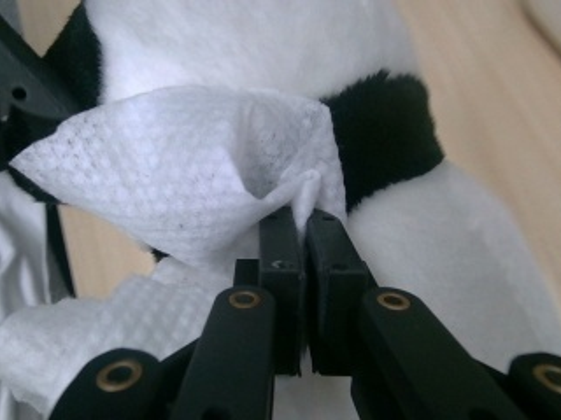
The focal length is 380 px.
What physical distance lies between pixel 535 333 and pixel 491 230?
0.055m

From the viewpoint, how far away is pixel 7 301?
0.278 m

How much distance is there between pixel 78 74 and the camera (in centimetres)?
10.8

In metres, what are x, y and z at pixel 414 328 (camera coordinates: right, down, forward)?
(0.021, 0.019, 0.062)

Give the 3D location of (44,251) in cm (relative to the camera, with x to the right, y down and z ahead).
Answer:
(-20.1, 3.5, 31.1)

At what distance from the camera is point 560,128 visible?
222mm

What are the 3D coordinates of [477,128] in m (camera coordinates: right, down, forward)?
(0.114, -0.047, 0.228)

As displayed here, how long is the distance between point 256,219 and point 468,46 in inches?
8.67

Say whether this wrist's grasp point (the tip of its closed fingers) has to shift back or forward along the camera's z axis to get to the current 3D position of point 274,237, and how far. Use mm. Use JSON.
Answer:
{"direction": "back", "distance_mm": 28}

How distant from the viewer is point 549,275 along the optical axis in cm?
20.3

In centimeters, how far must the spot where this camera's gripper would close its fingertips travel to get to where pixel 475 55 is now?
20.2

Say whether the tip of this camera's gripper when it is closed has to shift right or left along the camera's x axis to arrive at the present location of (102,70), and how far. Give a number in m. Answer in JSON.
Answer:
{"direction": "left", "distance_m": 0.052}

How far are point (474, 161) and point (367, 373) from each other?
190mm

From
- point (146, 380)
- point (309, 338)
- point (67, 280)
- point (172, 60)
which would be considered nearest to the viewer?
point (146, 380)

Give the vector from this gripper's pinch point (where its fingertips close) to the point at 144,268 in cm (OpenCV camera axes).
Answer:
(-8.5, 2.9, 11.6)

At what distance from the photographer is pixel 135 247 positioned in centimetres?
23.3

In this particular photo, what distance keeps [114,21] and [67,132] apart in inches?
1.36

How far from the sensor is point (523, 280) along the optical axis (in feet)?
0.670

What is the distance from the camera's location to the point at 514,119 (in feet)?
0.744

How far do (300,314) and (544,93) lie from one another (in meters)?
0.231

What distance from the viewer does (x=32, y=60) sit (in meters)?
0.095

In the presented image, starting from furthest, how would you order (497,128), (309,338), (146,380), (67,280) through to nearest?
(67,280), (497,128), (309,338), (146,380)

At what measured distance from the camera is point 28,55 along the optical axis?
0.311ft

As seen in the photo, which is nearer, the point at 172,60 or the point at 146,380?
the point at 146,380

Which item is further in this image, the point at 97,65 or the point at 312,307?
the point at 97,65

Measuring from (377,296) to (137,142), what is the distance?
0.067 m

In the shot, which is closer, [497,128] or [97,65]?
[97,65]
